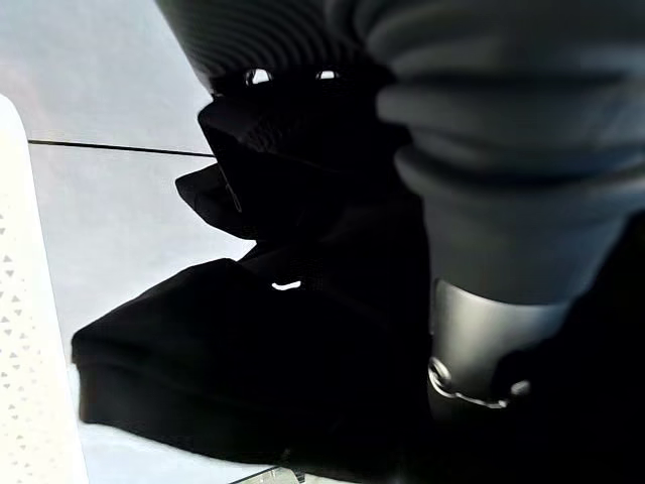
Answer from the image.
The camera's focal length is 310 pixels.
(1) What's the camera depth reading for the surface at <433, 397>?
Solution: Close to 73 mm.
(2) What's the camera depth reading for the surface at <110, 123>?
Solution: Close to 471 mm.
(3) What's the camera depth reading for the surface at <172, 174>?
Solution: Close to 520 mm.
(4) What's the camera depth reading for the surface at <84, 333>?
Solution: Close to 99 mm.
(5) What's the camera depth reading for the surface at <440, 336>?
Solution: Close to 80 mm.
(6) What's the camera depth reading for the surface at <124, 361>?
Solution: Close to 98 mm.
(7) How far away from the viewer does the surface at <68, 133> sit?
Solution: 444 mm, roughly.
